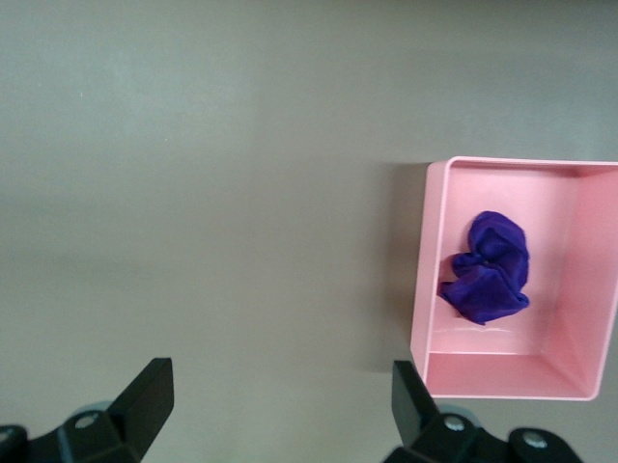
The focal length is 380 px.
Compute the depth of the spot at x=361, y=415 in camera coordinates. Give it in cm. 61.6 cm.
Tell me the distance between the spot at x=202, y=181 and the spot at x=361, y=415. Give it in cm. 45.3 cm.
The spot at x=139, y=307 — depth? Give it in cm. 57.6 cm.
